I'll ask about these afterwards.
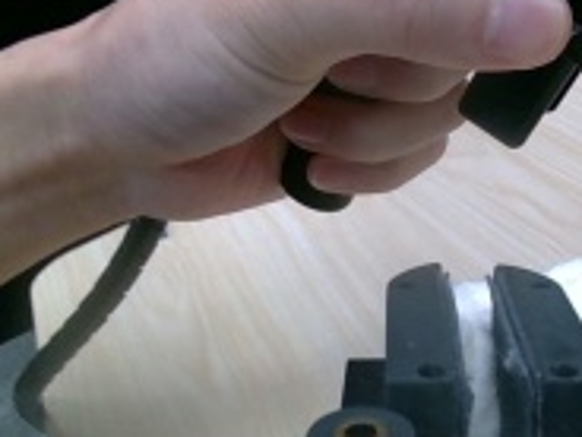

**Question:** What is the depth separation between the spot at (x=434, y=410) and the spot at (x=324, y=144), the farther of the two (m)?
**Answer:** 0.105 m.

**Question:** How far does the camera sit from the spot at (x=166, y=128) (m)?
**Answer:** 0.172 m.

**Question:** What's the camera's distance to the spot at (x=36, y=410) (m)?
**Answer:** 0.334 m.

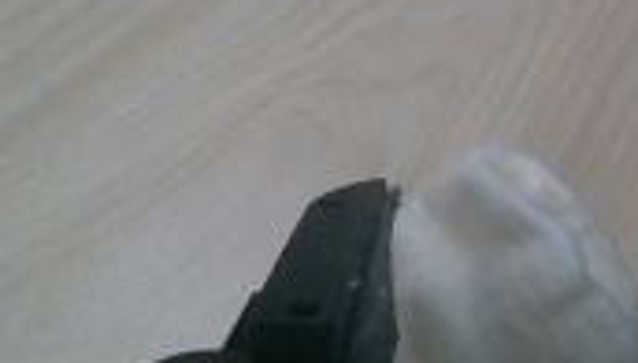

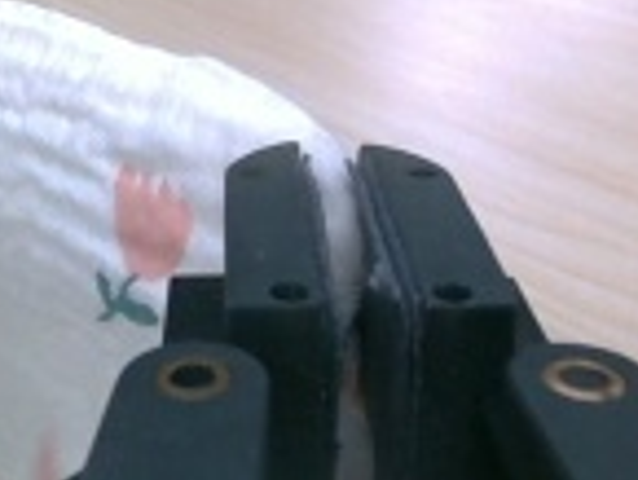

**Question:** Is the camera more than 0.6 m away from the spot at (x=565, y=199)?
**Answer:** No.

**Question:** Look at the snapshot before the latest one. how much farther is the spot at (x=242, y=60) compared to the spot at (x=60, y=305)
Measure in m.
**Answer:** 0.034 m.

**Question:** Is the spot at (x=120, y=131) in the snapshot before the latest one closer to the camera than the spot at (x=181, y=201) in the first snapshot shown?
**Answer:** Yes.

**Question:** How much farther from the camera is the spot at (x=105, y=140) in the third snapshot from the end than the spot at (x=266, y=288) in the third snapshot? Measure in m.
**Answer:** 0.105 m.

